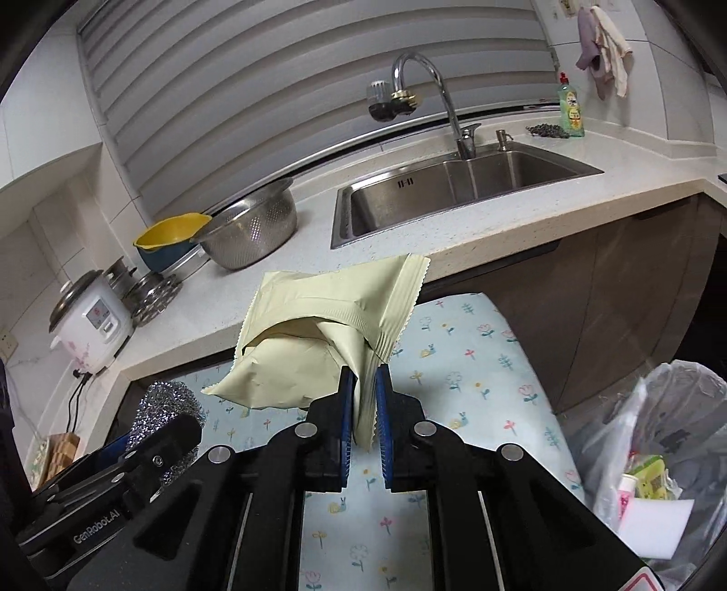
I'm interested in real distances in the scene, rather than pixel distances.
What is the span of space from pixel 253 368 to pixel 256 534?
4.30 inches

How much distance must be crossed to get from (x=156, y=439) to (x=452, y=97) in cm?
103.3

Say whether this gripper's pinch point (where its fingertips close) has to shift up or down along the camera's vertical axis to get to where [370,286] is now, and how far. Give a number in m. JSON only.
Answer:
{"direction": "up", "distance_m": 0.046}

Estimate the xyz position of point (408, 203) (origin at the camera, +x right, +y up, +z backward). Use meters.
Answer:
(0.125, 0.297, -0.780)

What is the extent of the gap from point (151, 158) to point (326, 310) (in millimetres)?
1104

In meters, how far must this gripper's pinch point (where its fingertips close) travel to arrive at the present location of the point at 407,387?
0.172

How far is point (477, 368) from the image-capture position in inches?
10.67

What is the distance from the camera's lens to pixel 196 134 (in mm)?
694

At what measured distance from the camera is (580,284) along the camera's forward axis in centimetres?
40.7

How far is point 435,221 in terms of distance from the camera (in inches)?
16.02

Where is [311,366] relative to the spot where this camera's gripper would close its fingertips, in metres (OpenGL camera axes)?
(-0.028, 0.006, -0.008)

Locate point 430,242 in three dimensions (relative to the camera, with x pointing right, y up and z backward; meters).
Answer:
(0.087, 0.086, -0.367)

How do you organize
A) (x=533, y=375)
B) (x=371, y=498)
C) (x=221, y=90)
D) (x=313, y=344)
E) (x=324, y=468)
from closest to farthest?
(x=324, y=468)
(x=313, y=344)
(x=371, y=498)
(x=533, y=375)
(x=221, y=90)

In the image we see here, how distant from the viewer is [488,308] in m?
0.331

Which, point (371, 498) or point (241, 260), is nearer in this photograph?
point (371, 498)

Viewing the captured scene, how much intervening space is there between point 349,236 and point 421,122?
564 millimetres

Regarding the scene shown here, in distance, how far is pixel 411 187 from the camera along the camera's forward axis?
75.9 cm

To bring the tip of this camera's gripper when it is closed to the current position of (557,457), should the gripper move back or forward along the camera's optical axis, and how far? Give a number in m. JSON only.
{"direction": "forward", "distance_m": 0.038}

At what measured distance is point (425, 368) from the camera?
0.299 metres

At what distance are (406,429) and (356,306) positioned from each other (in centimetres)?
6.4

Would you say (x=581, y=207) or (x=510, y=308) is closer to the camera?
(x=581, y=207)

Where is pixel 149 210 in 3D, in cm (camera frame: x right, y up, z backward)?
(-85.2, 37.7, -82.6)

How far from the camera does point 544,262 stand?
14.75 inches

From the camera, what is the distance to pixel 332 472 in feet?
0.205

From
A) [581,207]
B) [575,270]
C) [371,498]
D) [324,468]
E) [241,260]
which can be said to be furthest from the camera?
[241,260]

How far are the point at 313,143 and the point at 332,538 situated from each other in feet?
3.105

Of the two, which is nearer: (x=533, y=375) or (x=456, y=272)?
(x=533, y=375)
